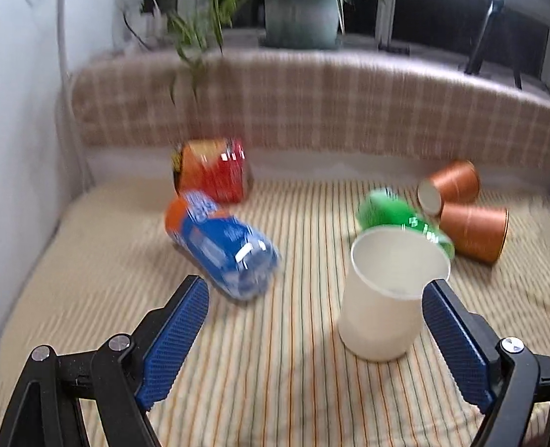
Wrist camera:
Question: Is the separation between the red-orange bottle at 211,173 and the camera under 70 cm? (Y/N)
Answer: Y

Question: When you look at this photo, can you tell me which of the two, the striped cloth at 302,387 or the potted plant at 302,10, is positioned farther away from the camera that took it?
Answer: The potted plant

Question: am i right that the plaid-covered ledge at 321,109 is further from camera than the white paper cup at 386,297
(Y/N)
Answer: Y

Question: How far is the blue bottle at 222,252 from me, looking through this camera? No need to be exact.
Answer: Roughly 27 cm

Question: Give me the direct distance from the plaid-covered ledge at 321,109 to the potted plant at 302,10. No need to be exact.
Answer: Roughly 18 cm

